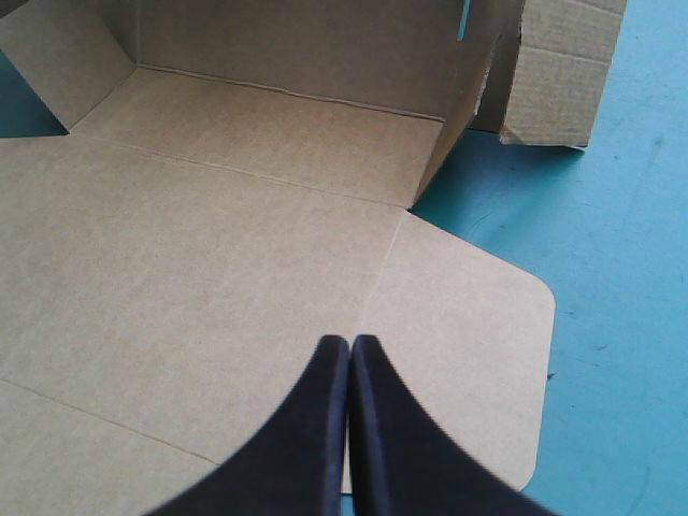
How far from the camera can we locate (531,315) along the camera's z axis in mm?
294

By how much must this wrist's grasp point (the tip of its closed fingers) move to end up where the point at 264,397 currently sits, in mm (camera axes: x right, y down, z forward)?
(-41, 51, 146)

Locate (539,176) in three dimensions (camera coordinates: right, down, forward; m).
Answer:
(0.134, -0.038, 0.365)

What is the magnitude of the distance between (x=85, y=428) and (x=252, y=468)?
9.16 inches

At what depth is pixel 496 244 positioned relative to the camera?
0.328 metres

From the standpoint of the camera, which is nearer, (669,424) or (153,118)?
(669,424)

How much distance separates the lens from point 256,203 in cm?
35.6

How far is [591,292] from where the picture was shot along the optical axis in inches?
11.93

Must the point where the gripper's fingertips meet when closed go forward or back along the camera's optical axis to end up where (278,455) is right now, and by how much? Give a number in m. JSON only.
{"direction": "back", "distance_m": 0.049}

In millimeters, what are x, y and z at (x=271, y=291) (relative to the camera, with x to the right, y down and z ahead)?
(-42, 34, 309)

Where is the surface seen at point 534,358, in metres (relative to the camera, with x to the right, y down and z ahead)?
(0.100, 0.065, 0.278)

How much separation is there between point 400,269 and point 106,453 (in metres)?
0.179

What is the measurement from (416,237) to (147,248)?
0.168 meters

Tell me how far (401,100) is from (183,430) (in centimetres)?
27.9

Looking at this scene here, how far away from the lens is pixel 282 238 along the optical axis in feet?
1.099

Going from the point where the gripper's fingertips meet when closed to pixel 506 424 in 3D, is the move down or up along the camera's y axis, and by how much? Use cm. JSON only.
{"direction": "down", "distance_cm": 6.0}

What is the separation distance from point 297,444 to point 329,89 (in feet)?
1.245

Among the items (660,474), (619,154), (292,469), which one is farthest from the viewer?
(619,154)

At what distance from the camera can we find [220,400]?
269 millimetres

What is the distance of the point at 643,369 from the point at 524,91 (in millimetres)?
170

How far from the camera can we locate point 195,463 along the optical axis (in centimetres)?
24.9

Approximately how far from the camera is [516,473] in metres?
0.242

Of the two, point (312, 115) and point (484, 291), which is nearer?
point (484, 291)

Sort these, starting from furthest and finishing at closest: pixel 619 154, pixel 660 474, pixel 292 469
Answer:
pixel 619 154 > pixel 660 474 > pixel 292 469

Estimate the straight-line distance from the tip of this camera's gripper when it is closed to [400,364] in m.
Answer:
0.162

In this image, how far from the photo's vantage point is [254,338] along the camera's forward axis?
29.0 centimetres

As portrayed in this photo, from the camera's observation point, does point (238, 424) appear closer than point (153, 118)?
Yes
